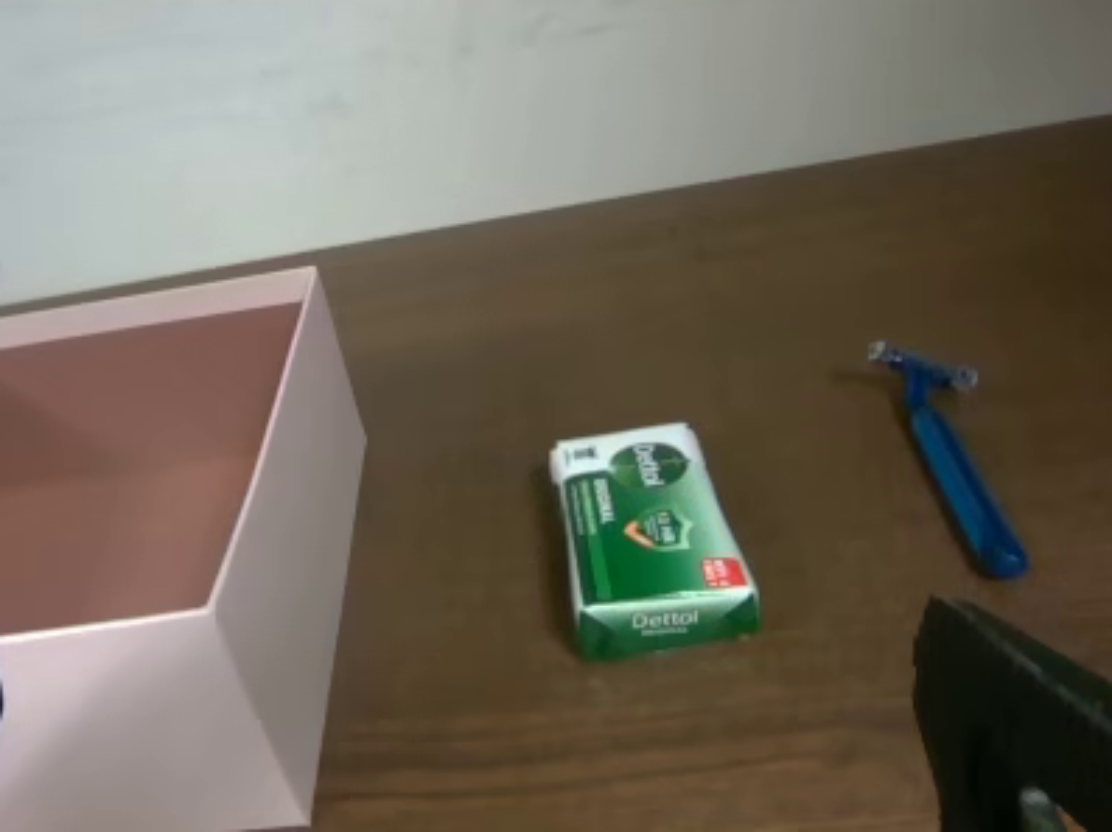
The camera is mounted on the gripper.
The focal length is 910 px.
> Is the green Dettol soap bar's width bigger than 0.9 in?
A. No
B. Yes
B
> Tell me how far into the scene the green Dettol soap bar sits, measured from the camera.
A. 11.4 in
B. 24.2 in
A
